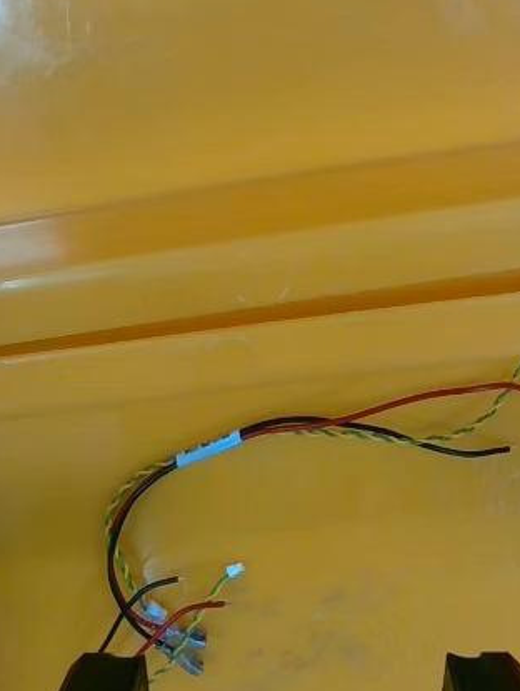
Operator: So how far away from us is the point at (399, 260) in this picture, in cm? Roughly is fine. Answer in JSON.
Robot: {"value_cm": 14}
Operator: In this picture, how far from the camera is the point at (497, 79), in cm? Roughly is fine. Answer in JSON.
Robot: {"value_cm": 18}
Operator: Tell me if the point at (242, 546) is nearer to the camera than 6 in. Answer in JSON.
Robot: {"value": false}
